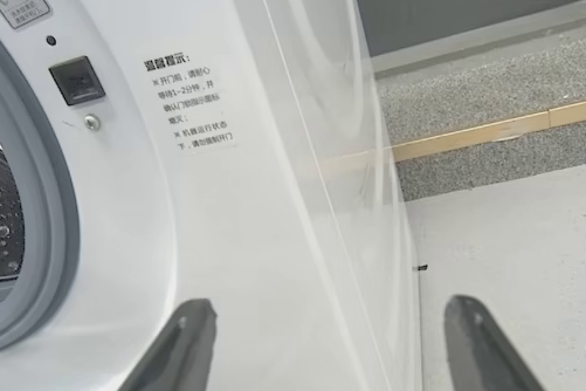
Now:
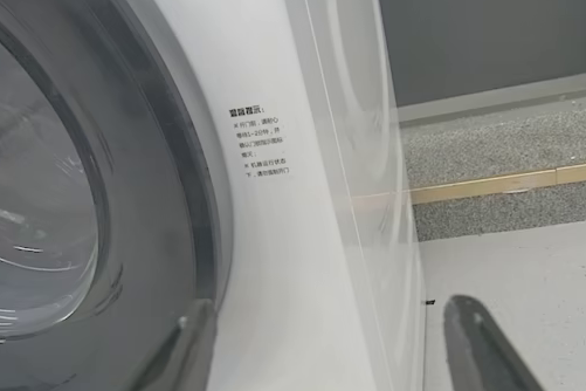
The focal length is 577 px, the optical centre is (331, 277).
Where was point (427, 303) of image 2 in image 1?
[419, 269]
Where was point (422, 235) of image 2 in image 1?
[408, 195]
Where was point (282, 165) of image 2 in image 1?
[222, 130]
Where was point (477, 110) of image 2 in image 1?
[458, 54]
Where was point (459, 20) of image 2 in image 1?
out of view
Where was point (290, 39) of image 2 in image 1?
out of view
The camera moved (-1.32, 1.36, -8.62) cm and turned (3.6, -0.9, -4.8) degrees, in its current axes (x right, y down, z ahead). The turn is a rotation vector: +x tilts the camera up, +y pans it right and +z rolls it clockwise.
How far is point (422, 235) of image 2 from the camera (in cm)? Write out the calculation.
Match in image 1: (408, 195)
Lens distortion: small
With the camera's turn undone = (408, 195) rotated by (-3.6, 0.9, 4.8) degrees = (422, 239)
Shift in y = 239 - 235 = 4 px, too small to triangulate
Depth by eye ≈ 120.6 cm
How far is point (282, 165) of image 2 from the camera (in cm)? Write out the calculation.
Match in image 1: (222, 130)
Lens distortion: small
With the camera's turn undone = (222, 130) rotated by (-3.6, 0.9, 4.8) degrees = (244, 160)
Shift in x = 244 - 282 = -38 px
Pixels from centre = 244 - 331 = -87 px
Depth = (focal length × move right - pixels from centre × move ahead) / shift = (577 × (-1.32) - (-87) × (-8.62)) / (-38) = (-761.64 - 749.94) / (-38) = -1511.58 / (-38) = 39.8 cm
